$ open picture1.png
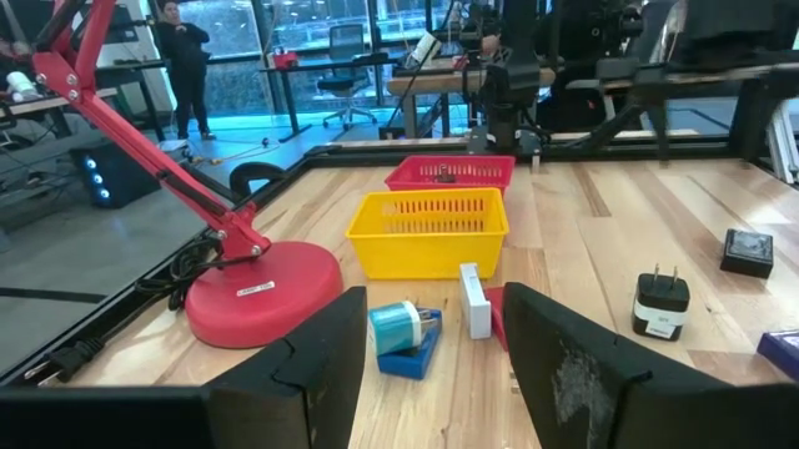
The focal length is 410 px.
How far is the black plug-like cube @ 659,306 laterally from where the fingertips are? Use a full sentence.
In the left-right direction, the black plug-like cube @ 659,306 is displaced from the claw by 17.7 cm right.
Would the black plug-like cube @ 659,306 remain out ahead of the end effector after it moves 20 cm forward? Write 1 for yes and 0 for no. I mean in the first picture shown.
0
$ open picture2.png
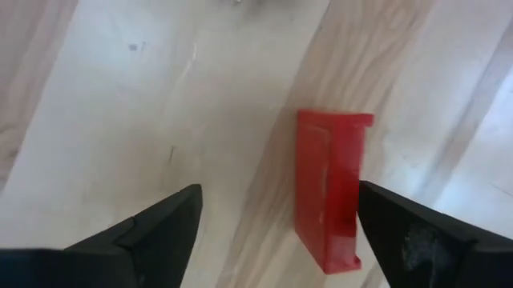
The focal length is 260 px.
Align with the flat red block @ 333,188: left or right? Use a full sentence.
Relative to my fingers, the flat red block @ 333,188 is on my right.
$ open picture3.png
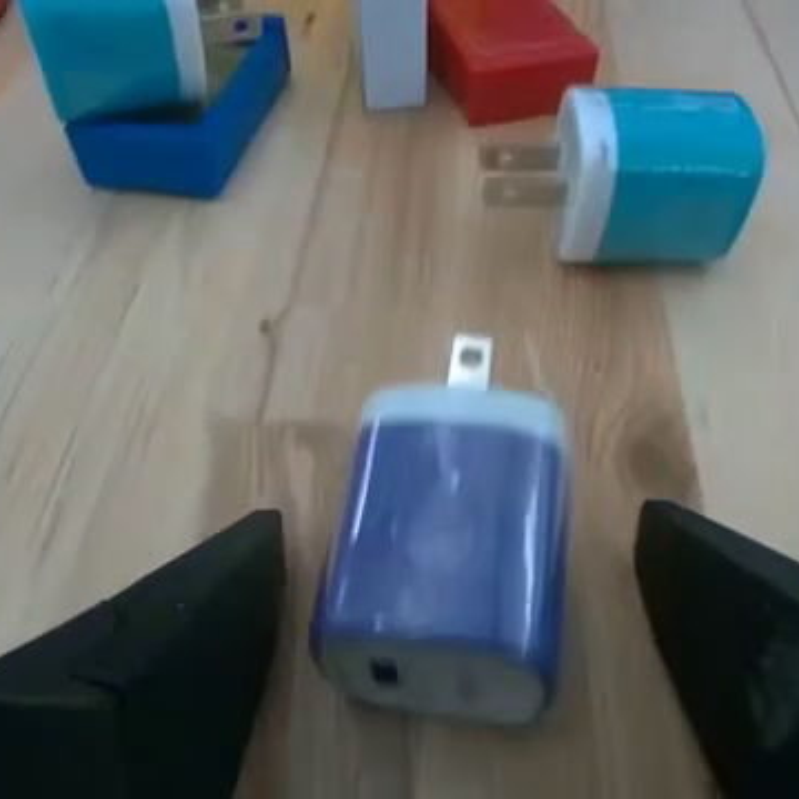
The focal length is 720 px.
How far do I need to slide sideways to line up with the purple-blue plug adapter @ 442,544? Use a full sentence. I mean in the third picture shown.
The left/right displacement of the purple-blue plug adapter @ 442,544 relative to the tool tip is 0.5 cm left.
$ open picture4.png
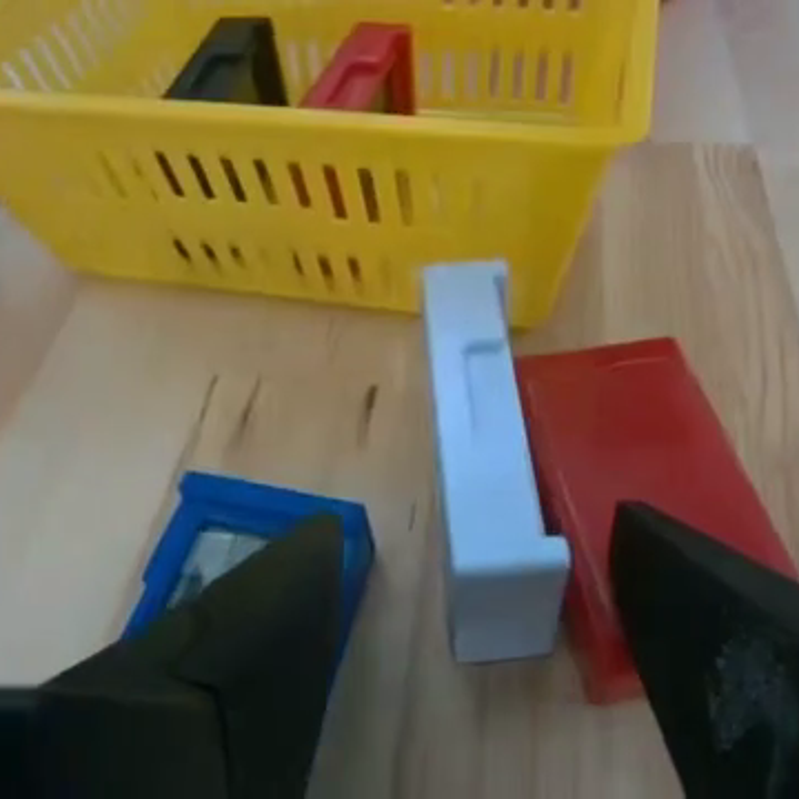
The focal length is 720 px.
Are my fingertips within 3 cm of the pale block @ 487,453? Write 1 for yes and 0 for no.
1
